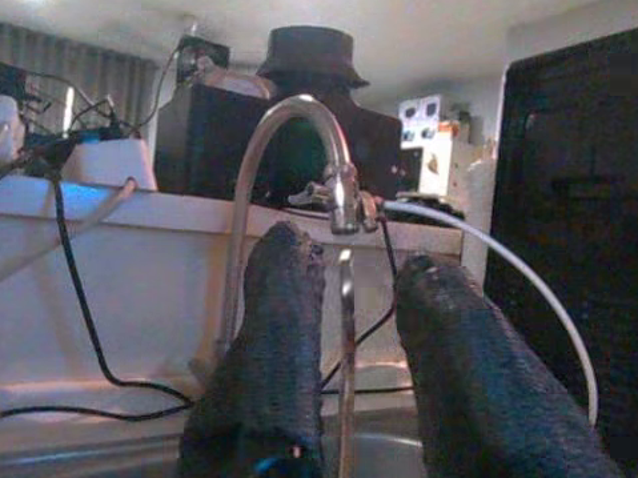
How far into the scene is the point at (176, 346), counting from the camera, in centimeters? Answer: 54.6 centimeters.
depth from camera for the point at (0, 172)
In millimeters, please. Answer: 456 millimeters.
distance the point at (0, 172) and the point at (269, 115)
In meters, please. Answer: 0.237 meters.
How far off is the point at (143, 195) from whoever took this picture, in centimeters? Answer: 51.7 centimeters.
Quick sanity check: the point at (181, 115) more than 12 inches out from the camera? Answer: Yep.
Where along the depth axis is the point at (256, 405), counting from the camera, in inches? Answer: 2.4 inches.
